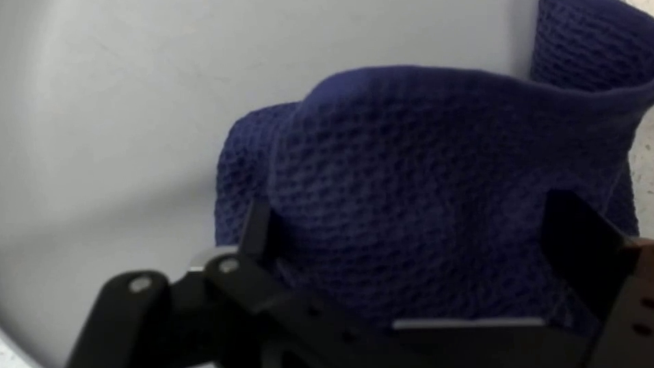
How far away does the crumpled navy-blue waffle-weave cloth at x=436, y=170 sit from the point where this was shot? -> 14.3cm
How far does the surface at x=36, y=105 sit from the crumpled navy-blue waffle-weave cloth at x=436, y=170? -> 14.3cm
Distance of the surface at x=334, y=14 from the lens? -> 18.9cm
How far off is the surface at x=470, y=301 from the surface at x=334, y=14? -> 11.4cm
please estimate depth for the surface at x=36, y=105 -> 17.9cm
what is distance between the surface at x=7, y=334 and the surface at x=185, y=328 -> 11.6cm
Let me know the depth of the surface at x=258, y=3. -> 18.3cm
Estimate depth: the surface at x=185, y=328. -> 11.4cm
